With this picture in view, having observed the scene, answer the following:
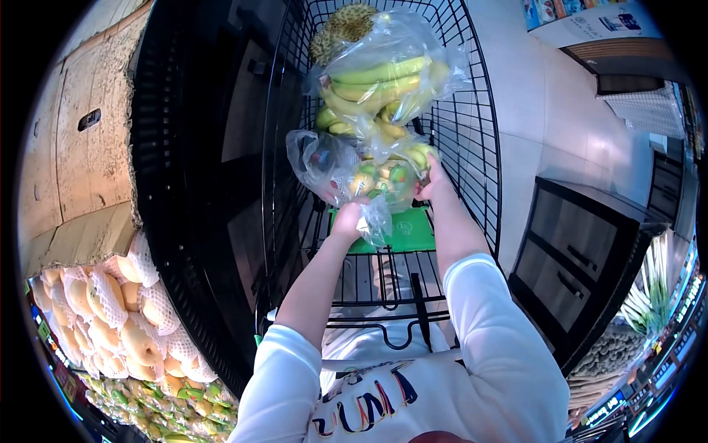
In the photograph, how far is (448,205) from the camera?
0.451m

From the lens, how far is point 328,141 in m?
0.589

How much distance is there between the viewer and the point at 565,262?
933 mm

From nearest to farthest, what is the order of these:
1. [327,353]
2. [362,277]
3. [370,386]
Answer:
[370,386] → [327,353] → [362,277]

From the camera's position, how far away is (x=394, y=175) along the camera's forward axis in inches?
23.25

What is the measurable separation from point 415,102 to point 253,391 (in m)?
0.663

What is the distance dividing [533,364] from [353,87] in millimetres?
595

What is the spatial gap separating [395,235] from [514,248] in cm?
135.9

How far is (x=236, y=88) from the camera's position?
0.368 meters

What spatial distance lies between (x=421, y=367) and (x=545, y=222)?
1.439 metres

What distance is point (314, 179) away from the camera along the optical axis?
1.635 feet

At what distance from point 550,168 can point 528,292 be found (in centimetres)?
94.4

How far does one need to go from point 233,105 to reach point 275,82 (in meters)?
0.229

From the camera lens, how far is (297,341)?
264 millimetres

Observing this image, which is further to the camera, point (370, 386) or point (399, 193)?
point (399, 193)

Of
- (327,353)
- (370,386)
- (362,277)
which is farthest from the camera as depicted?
(362,277)

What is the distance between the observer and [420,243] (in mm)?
532

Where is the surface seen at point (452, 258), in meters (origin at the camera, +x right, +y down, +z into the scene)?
(0.142, 0.058, 0.360)

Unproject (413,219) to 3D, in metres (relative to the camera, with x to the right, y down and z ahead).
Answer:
(0.123, -0.009, 0.600)

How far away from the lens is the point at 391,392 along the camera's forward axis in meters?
0.232

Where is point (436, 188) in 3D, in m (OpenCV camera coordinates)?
(0.166, -0.084, 0.526)

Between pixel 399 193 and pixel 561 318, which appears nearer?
pixel 399 193
